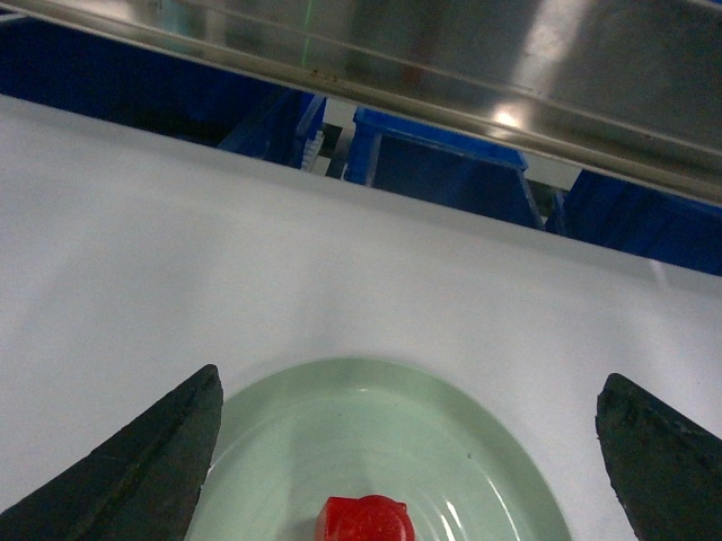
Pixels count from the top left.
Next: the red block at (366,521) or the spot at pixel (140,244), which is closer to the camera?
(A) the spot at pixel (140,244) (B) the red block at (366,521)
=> B
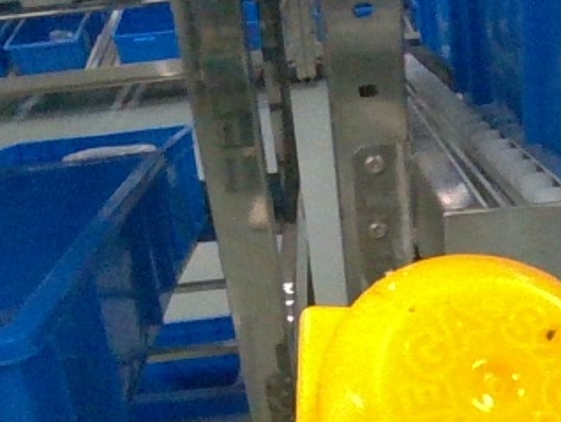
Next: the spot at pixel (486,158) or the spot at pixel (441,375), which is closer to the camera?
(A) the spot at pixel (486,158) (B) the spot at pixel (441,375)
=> B
